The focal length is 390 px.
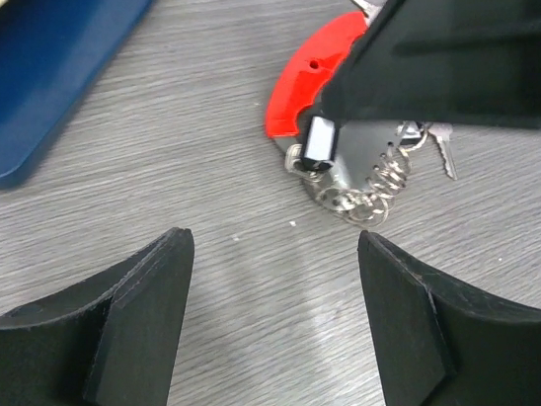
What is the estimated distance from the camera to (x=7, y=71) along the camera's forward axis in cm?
20.9

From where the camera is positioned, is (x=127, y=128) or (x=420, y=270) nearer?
(x=420, y=270)

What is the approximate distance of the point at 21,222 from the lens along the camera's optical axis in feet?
0.63

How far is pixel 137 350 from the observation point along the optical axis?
9.5 cm

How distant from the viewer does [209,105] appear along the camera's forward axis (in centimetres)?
23.3

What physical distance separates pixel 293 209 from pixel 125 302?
0.485 ft

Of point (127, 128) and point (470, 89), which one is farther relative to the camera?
point (127, 128)

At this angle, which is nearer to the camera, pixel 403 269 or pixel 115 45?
pixel 403 269

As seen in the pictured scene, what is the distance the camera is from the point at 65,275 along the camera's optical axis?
191mm

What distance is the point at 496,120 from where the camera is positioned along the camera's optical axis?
10.1 centimetres

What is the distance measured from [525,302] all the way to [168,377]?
23.5 cm

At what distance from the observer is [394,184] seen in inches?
9.72

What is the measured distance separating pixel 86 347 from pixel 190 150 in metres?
0.16

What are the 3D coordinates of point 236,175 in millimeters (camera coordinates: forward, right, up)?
(225, -19, 16)

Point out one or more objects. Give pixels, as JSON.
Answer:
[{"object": "keyring", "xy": [298, 93]}]

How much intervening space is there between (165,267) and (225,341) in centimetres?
9.8

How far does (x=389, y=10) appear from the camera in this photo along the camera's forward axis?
0.11 m

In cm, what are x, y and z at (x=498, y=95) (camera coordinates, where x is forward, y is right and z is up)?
(9.8, 6.0, 2.8)
